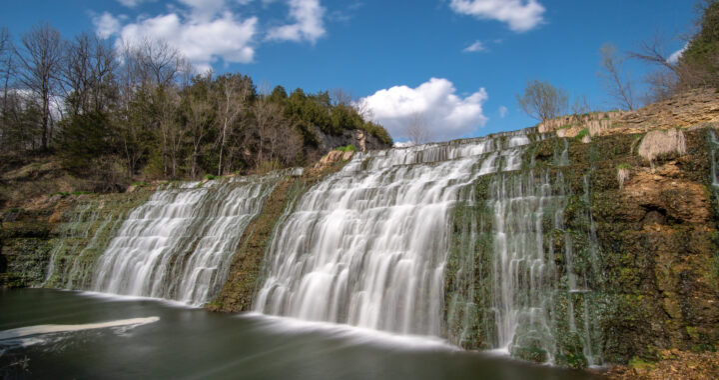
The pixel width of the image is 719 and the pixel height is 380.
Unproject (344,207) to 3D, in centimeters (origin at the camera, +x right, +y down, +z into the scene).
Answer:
(-45, 51, 1062)

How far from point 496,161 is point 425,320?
5.81 m

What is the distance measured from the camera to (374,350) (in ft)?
20.9

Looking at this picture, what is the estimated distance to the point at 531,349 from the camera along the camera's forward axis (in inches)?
219

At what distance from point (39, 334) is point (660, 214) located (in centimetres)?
1254

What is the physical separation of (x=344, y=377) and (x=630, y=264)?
4698 millimetres

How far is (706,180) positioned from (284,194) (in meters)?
10.7

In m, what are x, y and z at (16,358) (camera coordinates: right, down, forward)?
(-6.14, 3.01, 6.50)

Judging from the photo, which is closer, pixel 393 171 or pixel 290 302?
pixel 290 302

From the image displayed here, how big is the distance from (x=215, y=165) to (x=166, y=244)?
19169 millimetres

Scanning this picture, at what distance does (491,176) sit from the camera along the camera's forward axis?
8000 millimetres

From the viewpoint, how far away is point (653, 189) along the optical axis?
590 cm

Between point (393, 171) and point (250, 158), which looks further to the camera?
point (250, 158)

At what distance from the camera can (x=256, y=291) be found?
9680mm

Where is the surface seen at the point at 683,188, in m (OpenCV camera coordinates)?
(5.10, -0.02, 5.72)

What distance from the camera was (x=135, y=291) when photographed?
1249cm

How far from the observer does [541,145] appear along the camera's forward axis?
1027 centimetres

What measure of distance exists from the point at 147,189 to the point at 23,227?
19.2 ft

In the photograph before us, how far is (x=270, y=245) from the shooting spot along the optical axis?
34.3 ft

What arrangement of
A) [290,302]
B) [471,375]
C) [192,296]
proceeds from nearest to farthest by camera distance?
[471,375]
[290,302]
[192,296]

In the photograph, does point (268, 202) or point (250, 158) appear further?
point (250, 158)

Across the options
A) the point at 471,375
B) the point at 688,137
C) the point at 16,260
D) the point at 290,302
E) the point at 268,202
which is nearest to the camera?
the point at 471,375

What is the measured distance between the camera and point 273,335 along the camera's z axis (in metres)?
7.54
